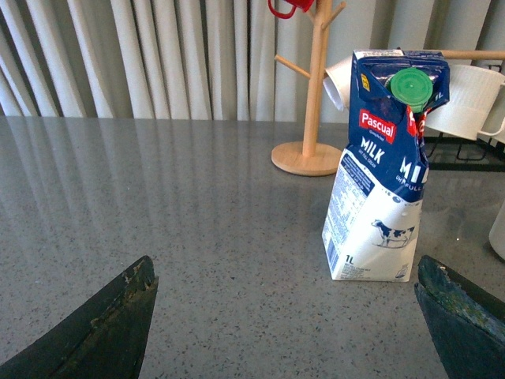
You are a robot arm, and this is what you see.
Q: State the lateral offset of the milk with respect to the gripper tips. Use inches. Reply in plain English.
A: Close to 3.7 in to the right.
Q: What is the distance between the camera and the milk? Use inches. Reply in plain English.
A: Looks like 9.6 in.
